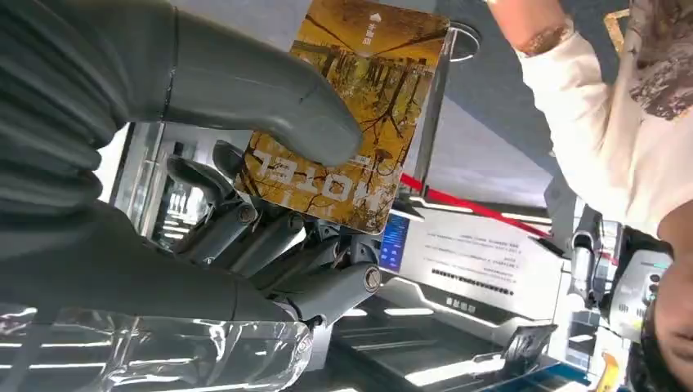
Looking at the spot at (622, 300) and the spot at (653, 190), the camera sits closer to the spot at (653, 190).
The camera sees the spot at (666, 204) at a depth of 515 millimeters.
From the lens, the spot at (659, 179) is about 517 millimeters away.
